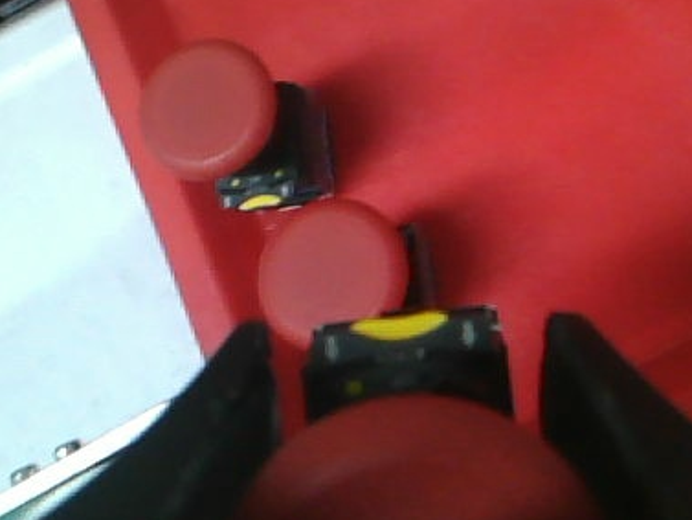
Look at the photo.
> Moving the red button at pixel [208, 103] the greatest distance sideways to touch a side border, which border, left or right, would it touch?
Right
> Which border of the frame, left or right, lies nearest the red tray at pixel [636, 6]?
Right
